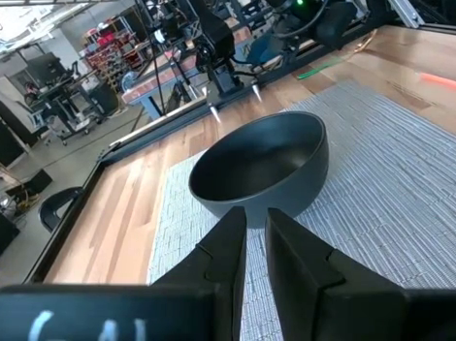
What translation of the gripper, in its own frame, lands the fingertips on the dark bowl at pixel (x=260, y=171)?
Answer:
Right 0.024 metres; down 0.078 metres; forward 0.264 metres.
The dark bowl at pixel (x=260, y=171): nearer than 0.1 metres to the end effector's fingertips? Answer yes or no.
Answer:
No.
